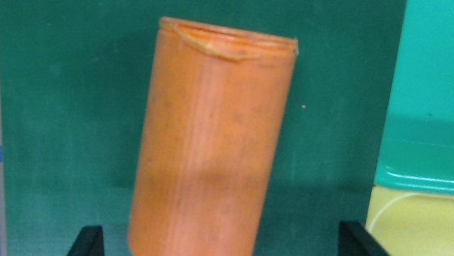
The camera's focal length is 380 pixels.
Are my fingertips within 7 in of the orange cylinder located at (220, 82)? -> Yes.
